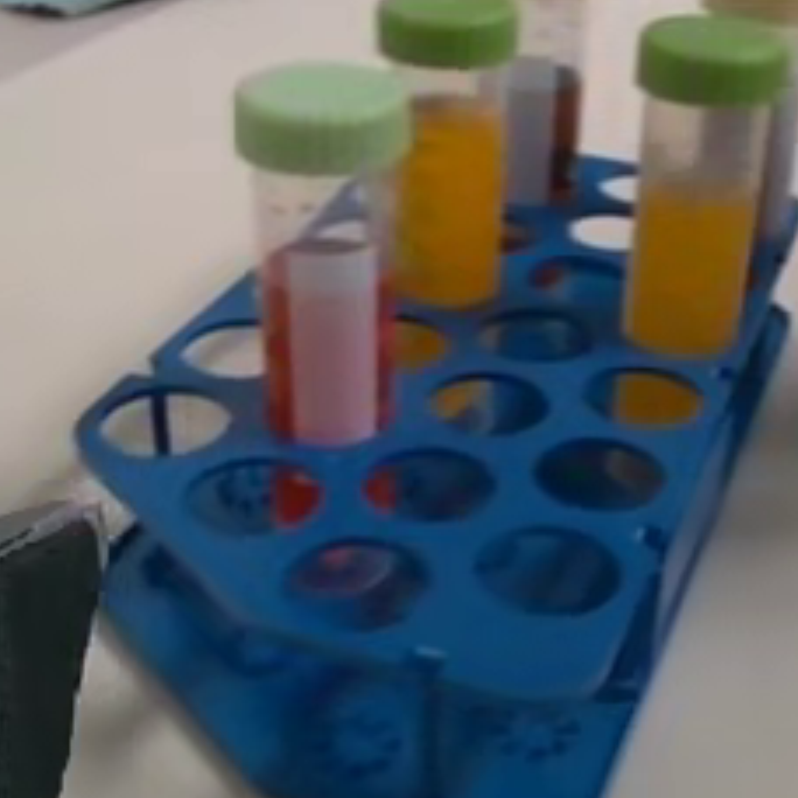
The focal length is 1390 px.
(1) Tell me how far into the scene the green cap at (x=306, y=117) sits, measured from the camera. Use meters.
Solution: Approximately 0.257 meters
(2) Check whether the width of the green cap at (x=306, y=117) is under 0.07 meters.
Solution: Yes
